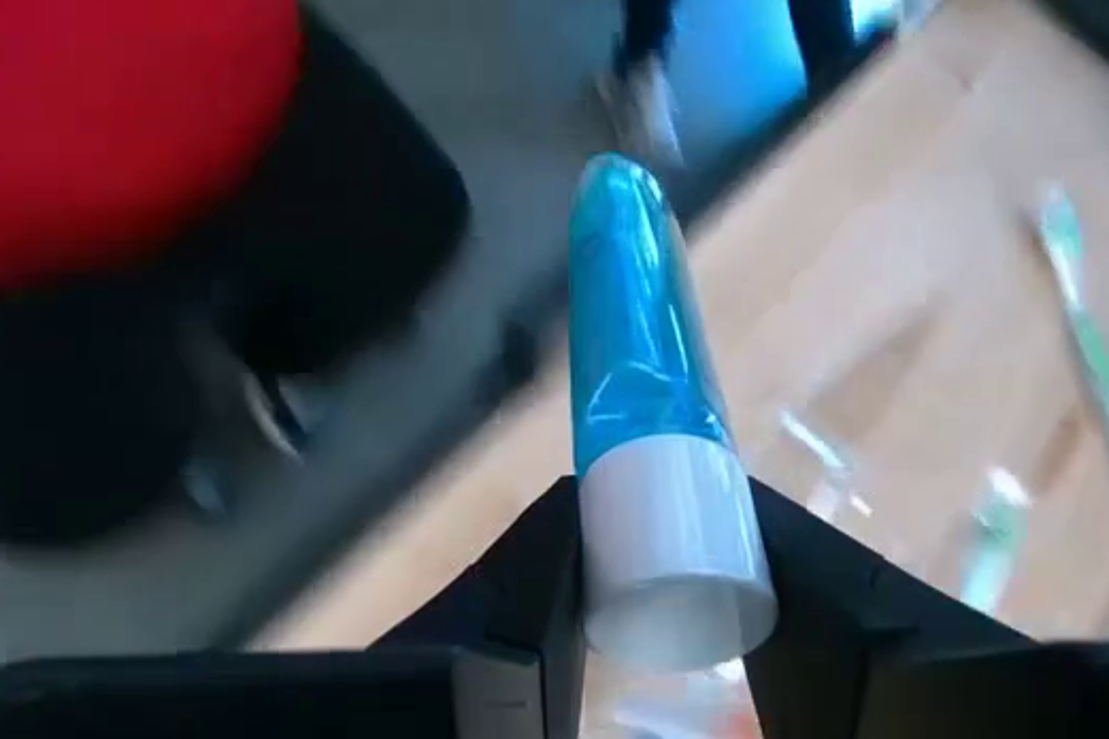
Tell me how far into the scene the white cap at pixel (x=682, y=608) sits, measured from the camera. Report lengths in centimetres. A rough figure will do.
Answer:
7 cm
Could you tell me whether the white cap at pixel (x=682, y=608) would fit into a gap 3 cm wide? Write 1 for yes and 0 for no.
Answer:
1
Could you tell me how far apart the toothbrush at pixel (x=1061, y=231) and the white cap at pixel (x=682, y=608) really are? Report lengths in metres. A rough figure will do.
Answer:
0.43 m
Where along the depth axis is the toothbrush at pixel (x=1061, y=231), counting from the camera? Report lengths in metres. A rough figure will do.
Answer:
0.40 m
